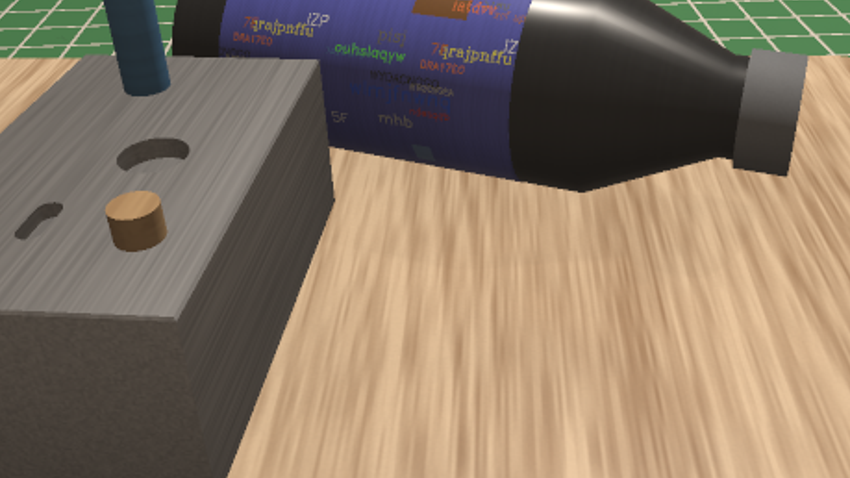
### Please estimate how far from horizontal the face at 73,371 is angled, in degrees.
90°

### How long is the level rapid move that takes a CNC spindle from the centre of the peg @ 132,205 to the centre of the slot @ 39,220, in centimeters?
2 centimetres

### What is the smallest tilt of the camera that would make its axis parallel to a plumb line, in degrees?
54°

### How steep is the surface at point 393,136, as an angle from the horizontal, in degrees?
70°

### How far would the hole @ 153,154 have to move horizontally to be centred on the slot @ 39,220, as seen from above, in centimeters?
3 centimetres

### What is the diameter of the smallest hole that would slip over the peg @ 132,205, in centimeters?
1 centimetre

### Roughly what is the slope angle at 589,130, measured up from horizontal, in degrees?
87°

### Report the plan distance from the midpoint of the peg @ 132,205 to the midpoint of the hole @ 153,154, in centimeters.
3 centimetres

